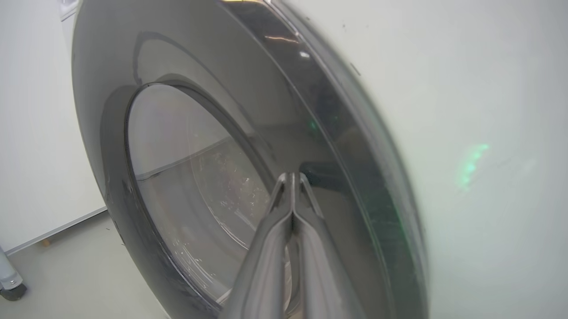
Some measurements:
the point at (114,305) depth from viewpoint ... 60 centimeters
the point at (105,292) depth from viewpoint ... 63 centimeters
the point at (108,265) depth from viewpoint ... 72 centimeters
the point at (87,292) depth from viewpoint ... 63 centimeters
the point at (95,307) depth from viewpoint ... 59 centimeters
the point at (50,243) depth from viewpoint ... 79 centimeters
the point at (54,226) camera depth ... 80 centimeters
